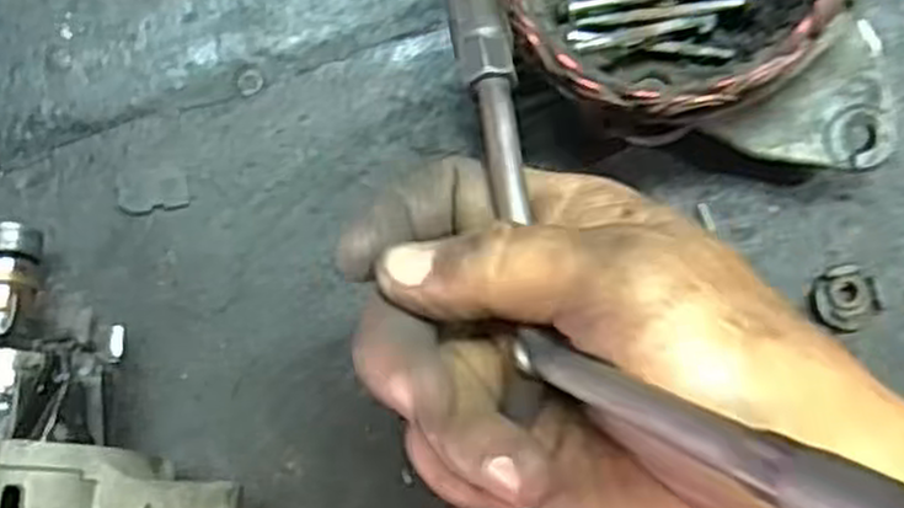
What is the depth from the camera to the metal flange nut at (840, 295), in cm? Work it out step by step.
Edge pixels: (806, 299), (881, 299)
True size parallel to the image plane ~ 2.9 cm
Size in pixels = 881 - 806 = 75 px
Focal length ~ 950 px
Distance from the camera = focal length * true size / size in pixels = 950 * 2.9 / 75 = 36.7 cm
